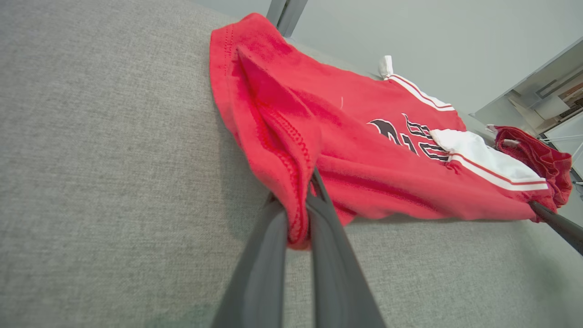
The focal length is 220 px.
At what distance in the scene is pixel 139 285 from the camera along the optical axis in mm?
93

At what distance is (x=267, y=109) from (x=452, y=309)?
19.7 cm

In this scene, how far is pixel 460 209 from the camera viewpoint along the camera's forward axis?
0.658ft

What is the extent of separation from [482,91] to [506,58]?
0.159m

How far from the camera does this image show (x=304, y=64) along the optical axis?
24.1 centimetres

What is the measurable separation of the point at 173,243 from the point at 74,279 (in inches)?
1.52

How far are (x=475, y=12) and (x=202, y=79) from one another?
2.586 feet

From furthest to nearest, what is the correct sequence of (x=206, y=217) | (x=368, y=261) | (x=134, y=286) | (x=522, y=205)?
(x=522, y=205), (x=368, y=261), (x=206, y=217), (x=134, y=286)

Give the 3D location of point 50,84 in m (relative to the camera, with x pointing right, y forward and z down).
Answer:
(-0.137, 0.118, -0.041)

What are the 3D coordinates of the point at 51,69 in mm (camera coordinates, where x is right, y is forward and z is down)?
(-143, 123, -52)

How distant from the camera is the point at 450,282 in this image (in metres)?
0.170

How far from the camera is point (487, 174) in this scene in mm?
261

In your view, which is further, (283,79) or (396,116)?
(396,116)

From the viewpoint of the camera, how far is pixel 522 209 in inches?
10.04

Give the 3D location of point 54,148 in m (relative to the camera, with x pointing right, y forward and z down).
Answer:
(-0.117, 0.104, -0.004)

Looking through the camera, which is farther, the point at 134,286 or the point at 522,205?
the point at 522,205

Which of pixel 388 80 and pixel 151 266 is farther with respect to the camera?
pixel 388 80

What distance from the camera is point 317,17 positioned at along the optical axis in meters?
0.546

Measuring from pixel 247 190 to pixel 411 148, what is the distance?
194 millimetres

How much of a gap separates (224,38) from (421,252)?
241 millimetres

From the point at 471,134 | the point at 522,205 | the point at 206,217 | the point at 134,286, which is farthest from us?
the point at 471,134

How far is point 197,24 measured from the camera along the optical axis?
0.212 metres

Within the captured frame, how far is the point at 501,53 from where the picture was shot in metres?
0.721
